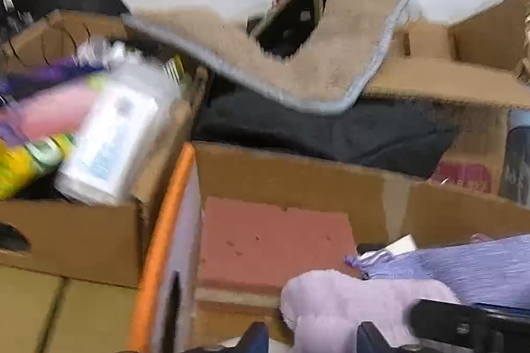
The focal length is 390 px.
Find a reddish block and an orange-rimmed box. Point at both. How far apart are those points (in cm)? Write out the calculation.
Reddish block: pixel (271, 244), depth ~ 23.7 cm
Orange-rimmed box: pixel (163, 218), depth ~ 17.8 cm
Offset in the image plane ~ 4.8 cm
Depth offset = 23.7 - 17.8 = 5.9 cm
Total distance = sqrt(offset in the image plane**2 + depth offset**2) = sqrt(4.8**2 + 5.9**2) = 7.6 cm
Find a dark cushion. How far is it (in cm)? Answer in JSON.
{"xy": [324, 134], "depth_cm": 28.5}
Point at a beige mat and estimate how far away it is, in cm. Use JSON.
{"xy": [319, 59], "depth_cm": 34.8}
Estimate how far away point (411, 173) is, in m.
0.300
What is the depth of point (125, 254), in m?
0.202
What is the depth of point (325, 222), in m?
0.264
